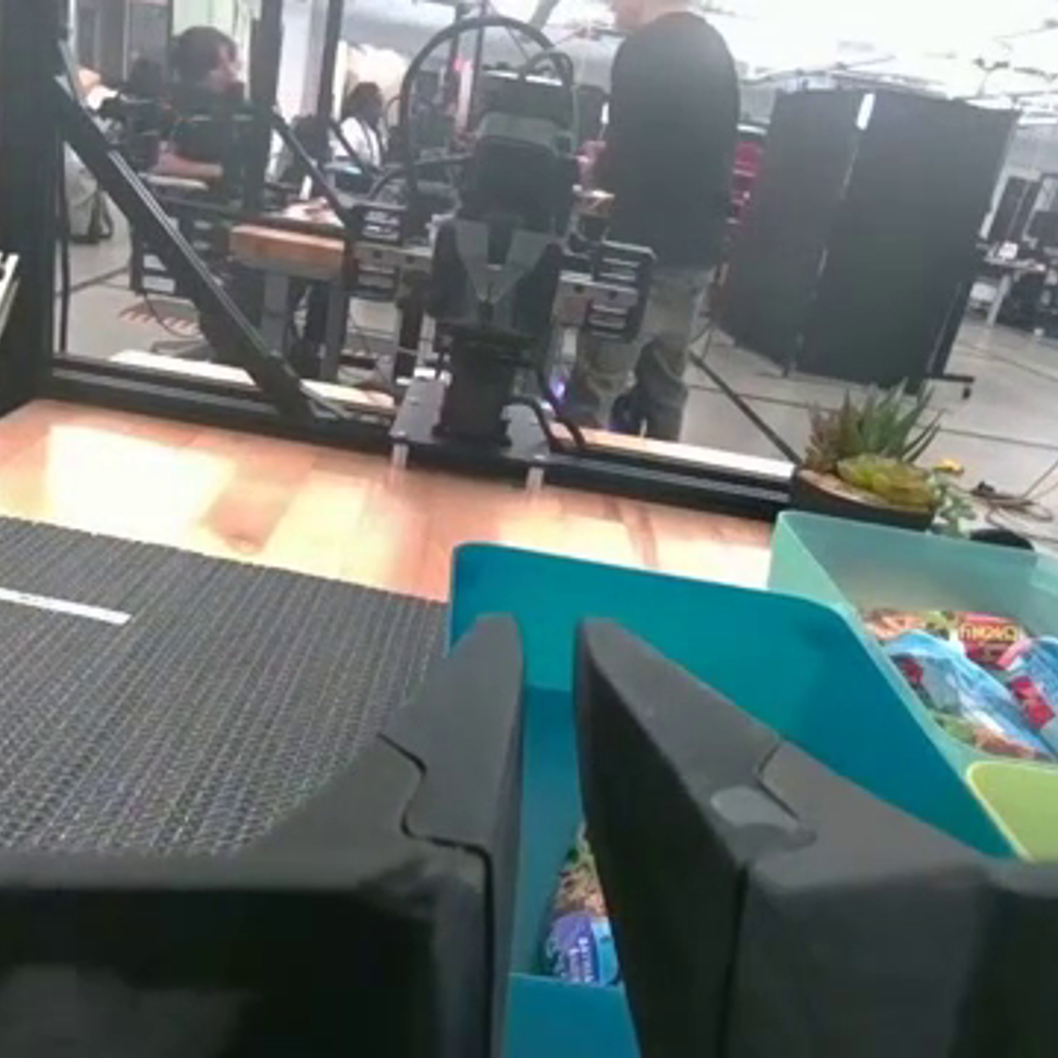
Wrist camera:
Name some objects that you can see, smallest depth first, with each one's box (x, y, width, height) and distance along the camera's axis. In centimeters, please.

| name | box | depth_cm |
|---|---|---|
| snack bag | [544, 832, 76, 155] | 28.0 |
| blue plastic bin | [450, 547, 532, 511] | 45.3 |
| snack bag | [885, 632, 167, 129] | 48.7 |
| snack bag | [861, 608, 91, 36] | 54.3 |
| snack bag | [955, 611, 74, 59] | 54.9 |
| green potted plant | [791, 391, 176, 144] | 68.8 |
| black speaker | [720, 91, 294, 294] | 446.4 |

